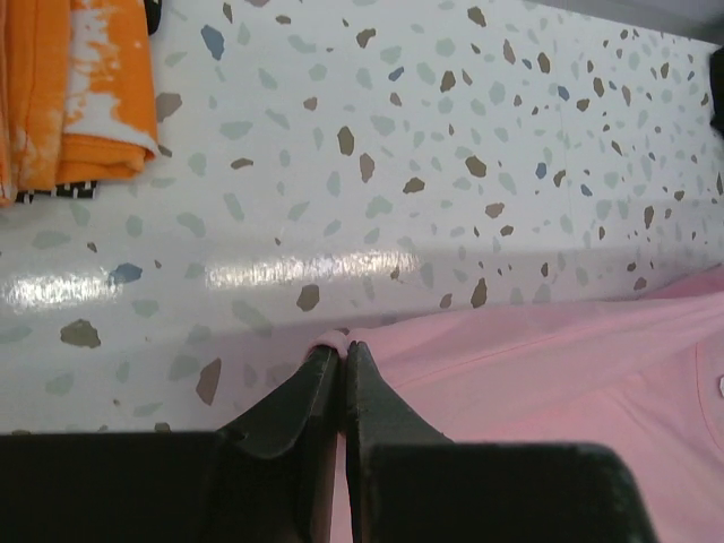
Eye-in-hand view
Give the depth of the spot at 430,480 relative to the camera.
Approximately 3.1 cm.
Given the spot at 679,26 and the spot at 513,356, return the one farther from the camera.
The spot at 679,26 is more distant.
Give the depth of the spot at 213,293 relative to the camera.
Estimated at 26.8 cm.
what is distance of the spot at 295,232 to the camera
About 29.1 cm.
